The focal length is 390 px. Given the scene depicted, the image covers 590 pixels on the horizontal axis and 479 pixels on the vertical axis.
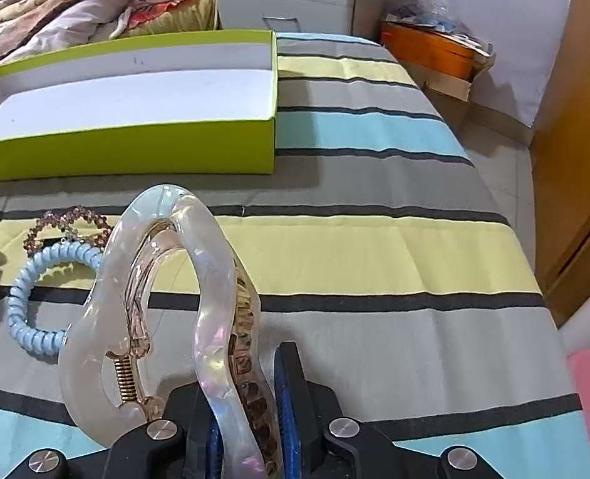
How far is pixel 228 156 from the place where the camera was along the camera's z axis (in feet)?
0.625

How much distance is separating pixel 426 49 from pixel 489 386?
3.661ft

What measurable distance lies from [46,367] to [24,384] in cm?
1.2

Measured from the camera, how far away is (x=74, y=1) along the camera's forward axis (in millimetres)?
644

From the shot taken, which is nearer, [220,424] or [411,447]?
[220,424]

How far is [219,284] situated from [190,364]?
0.057 m

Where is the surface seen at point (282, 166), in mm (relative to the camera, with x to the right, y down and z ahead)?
(-6, -40, 207)

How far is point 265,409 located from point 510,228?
0.549ft

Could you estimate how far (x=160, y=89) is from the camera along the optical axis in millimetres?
264

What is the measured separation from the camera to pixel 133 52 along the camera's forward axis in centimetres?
27.7

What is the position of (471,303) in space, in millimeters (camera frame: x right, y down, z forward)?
(77, 27, 153)

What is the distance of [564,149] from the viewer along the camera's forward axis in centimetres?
78.1

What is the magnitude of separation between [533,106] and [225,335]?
1.469 metres

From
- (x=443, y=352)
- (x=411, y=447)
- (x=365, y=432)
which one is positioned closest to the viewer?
(x=365, y=432)

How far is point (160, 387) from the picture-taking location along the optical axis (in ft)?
0.398

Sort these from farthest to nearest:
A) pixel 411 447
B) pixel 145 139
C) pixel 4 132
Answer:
1. pixel 4 132
2. pixel 145 139
3. pixel 411 447

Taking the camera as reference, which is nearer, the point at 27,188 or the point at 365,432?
the point at 365,432

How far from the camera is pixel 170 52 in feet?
0.922

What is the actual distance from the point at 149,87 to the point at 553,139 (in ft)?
3.528

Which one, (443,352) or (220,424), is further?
(443,352)

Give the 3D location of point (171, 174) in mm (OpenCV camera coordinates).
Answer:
(-66, -36, 198)

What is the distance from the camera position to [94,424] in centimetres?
8.1

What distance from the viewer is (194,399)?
0.082 metres
